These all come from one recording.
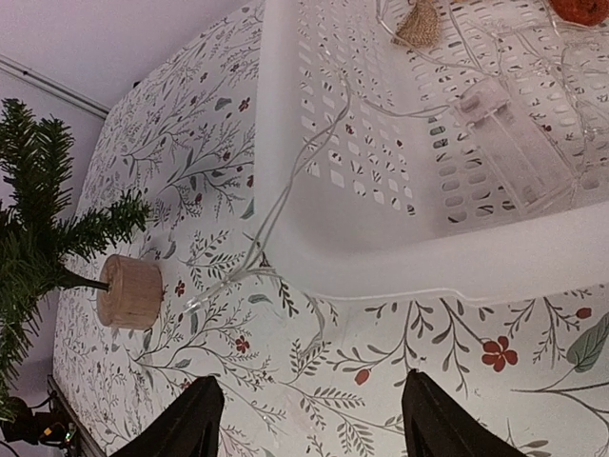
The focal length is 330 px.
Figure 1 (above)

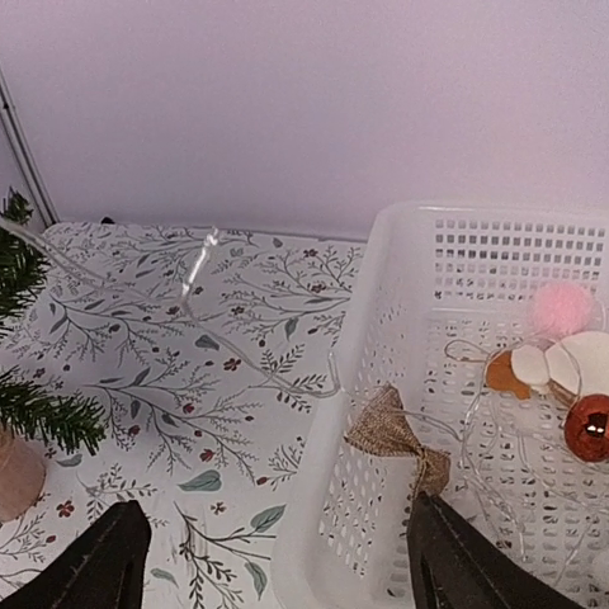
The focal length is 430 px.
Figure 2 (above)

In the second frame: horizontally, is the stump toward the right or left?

left

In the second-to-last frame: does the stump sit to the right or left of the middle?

left

